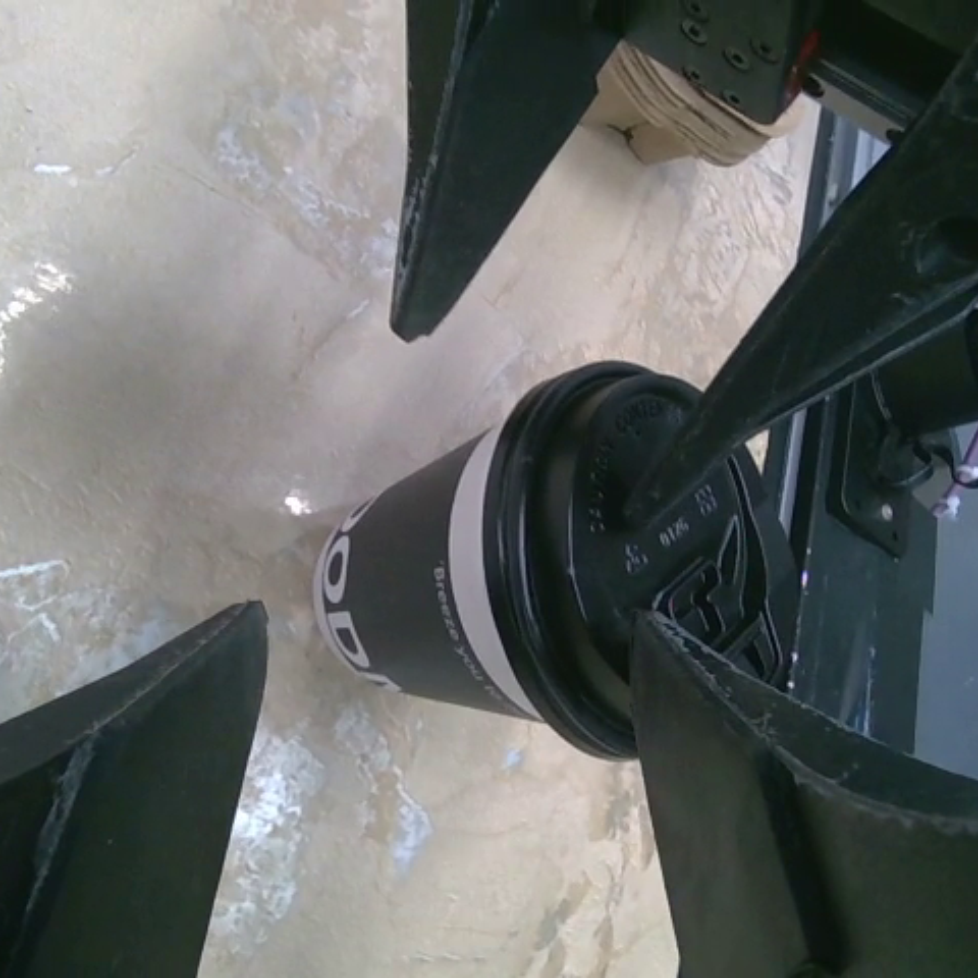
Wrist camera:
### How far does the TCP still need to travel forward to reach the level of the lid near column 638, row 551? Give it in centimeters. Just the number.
2.0

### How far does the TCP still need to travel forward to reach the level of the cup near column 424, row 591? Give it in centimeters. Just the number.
2.3

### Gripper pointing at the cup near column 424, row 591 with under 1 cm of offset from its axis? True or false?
False.

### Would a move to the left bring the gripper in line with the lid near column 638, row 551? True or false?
False.

